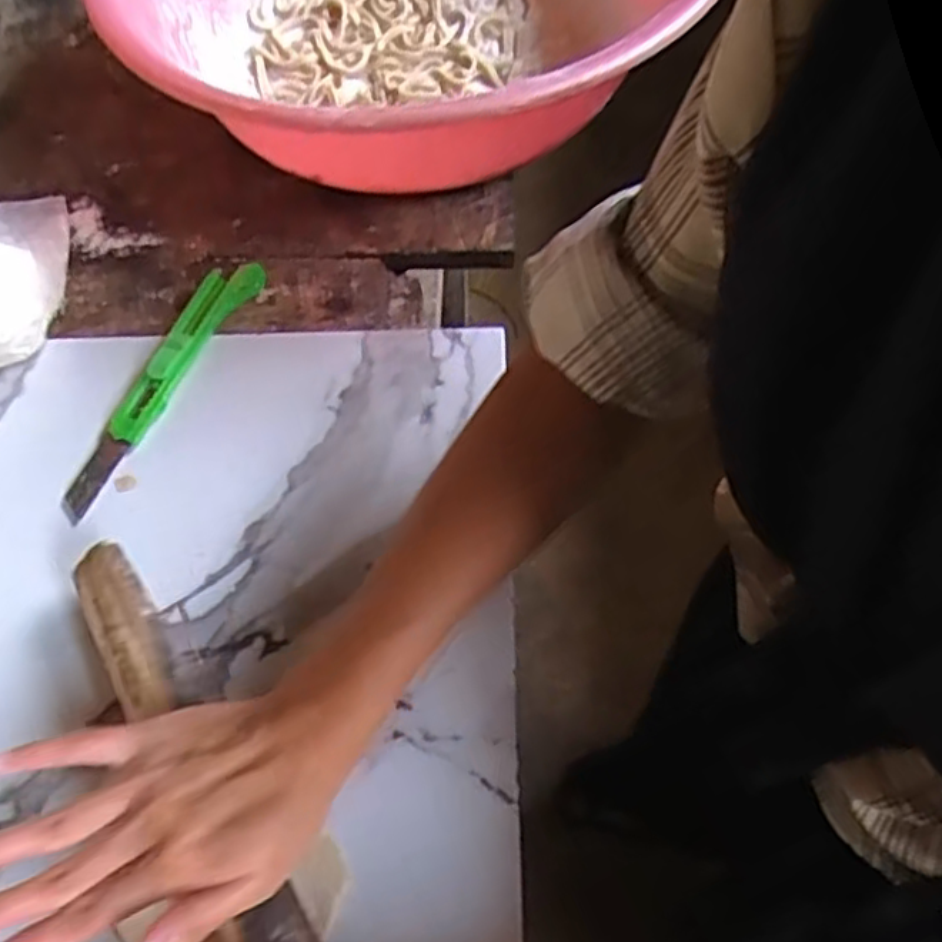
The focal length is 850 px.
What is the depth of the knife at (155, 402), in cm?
51.8
